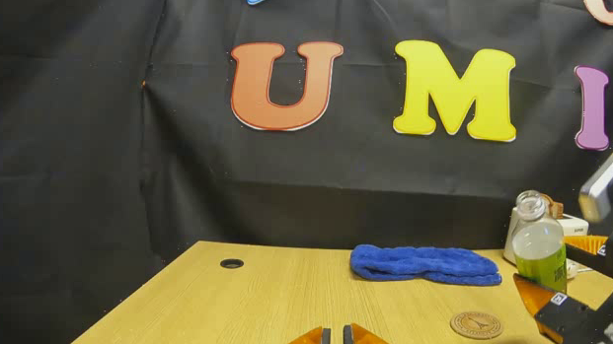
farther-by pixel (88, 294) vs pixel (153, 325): 0.260 metres.
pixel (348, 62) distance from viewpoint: 0.807 metres.
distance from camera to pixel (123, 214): 0.769 metres.
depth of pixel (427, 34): 0.763 metres.
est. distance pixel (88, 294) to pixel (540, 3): 1.673 metres.
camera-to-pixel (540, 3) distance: 0.679 metres.
